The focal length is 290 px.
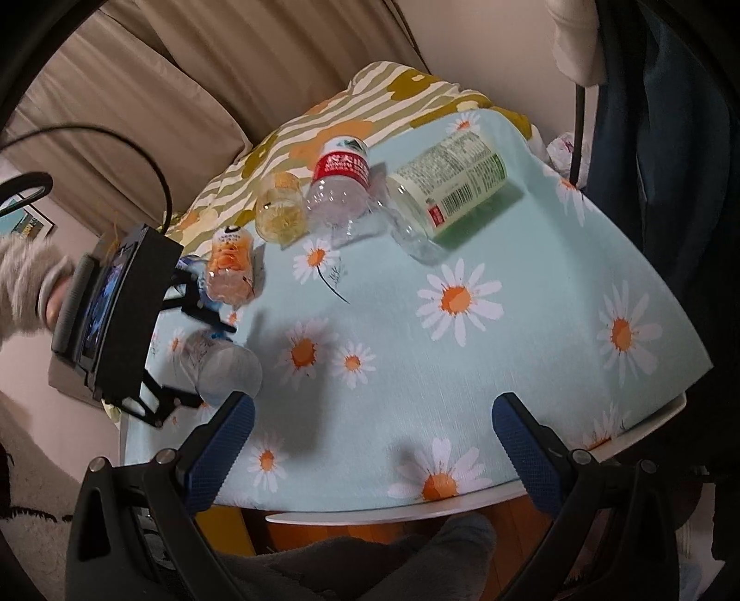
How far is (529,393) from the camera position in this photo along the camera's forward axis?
0.147m

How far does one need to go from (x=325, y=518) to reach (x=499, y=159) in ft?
0.923

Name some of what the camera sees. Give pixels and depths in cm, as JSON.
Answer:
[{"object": "striped floral cloth", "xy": [370, 101], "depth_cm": 82.8}]

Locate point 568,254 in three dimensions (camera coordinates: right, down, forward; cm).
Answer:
(13.7, -4.2, 15.9)

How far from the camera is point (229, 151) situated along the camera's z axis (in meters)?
1.180

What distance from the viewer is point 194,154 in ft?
3.706

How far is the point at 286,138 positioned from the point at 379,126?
431mm

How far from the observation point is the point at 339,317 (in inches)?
9.45

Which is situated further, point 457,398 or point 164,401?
point 164,401

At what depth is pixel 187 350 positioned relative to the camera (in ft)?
0.697

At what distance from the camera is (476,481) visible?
0.137 metres

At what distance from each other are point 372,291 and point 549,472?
193 mm

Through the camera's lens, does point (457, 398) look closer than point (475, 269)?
Yes

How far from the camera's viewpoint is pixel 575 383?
5.29 inches

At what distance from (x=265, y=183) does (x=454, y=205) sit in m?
0.238

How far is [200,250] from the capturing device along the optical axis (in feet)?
3.054

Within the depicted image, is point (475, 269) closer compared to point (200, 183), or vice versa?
point (475, 269)

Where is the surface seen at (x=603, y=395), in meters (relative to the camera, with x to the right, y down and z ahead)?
(0.136, 0.047, 0.119)
